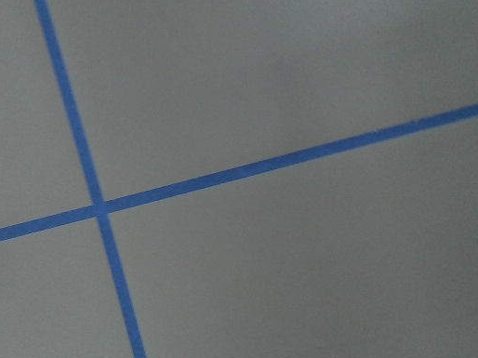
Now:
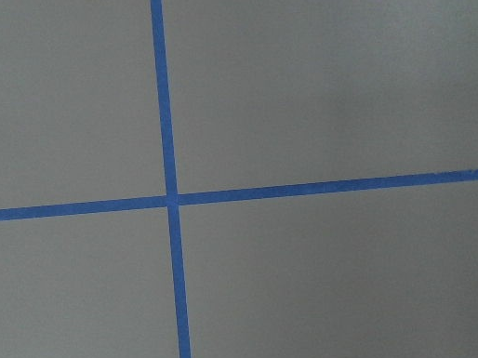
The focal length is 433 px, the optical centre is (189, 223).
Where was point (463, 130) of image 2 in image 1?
[443, 106]
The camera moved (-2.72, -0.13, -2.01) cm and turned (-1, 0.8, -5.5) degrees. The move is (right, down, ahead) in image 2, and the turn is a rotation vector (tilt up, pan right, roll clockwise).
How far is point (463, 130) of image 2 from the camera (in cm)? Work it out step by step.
In image 1: (443, 106)
Lens distortion: small
Without the rotation = (443, 106) rotated by (1, -0.8, 5.5) degrees = (446, 123)
Parallax in x = 446 − 463 = -17 px
Pixels from centre = 446 − 189 = 257 px
Depth = (focal length × move right − pixels from centre × move ahead) / parallax = (433 × (-2.72) − 257 × (-2.01)) / (-17) = (-1177.76 − (-516.57)) / (-17) = -661.19 / (-17) = 38.9 cm
